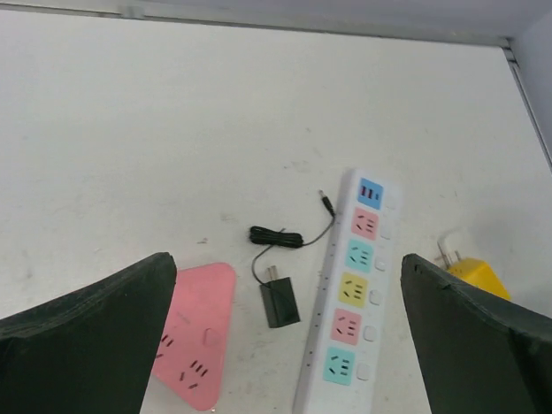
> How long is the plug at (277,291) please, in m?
0.068 m or so.
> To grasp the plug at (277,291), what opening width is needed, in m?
Roughly 0.034 m.
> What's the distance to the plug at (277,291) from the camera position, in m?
The camera is 0.398 m from the plug at (277,291).
